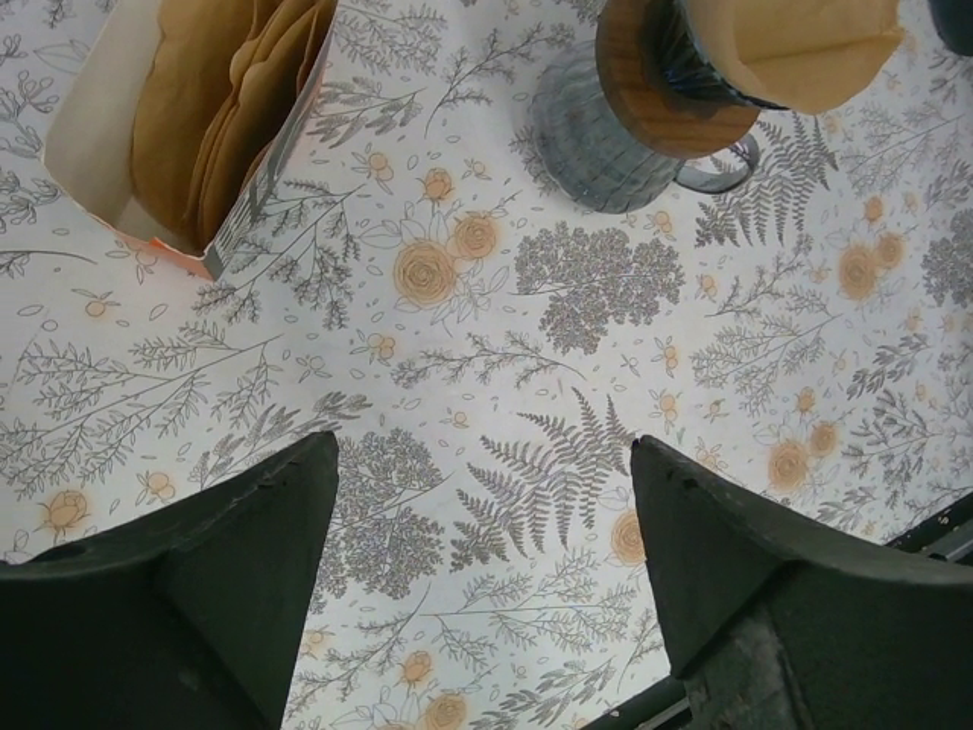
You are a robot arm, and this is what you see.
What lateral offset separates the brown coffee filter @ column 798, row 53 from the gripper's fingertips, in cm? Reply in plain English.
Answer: The arm's lateral step to align the jaws with the brown coffee filter @ column 798, row 53 is 14.5 cm right.
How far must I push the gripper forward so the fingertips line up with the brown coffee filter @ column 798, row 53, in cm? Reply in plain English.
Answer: Moving straight along its axis, the tool tip reaches the level of the brown coffee filter @ column 798, row 53 after 20.9 cm.
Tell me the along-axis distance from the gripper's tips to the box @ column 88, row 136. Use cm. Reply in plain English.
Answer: Along where the gripper points, the separation between its tips and the box @ column 88, row 136 is 12.4 cm.
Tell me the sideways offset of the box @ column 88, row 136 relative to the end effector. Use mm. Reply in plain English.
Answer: The horizontal offset in the image from the tool tip to the box @ column 88, row 136 is 147 mm left.
